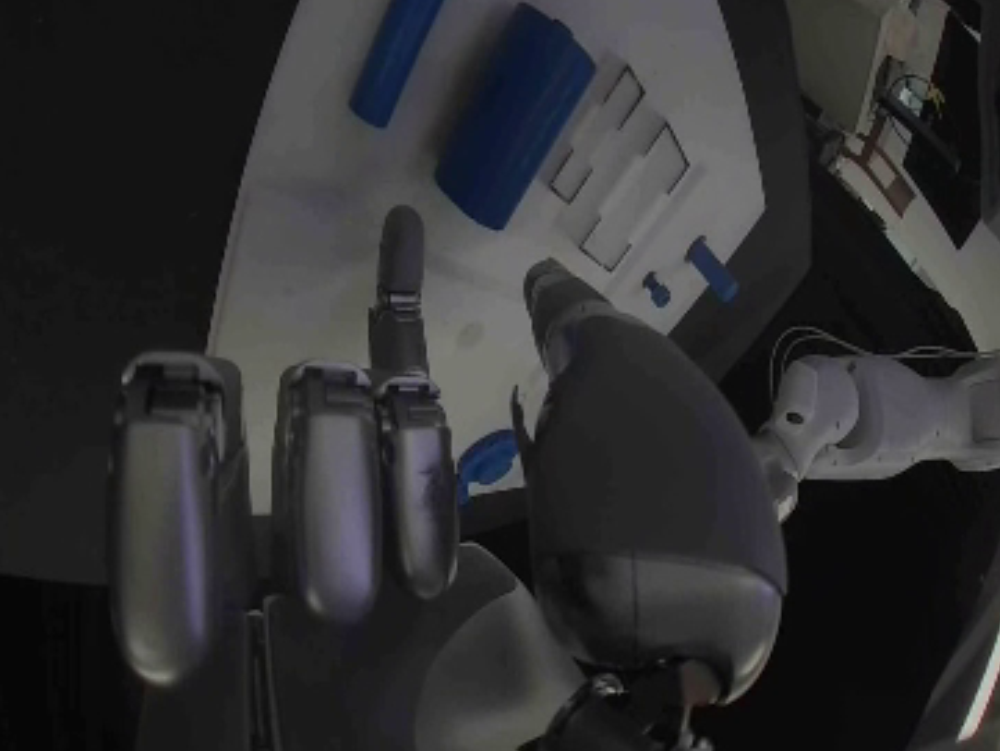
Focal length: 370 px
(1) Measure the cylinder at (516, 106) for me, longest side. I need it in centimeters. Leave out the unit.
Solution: 5.9
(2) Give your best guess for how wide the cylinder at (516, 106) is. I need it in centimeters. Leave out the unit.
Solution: 3.0
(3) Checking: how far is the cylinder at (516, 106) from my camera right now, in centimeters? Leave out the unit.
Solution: 10.9
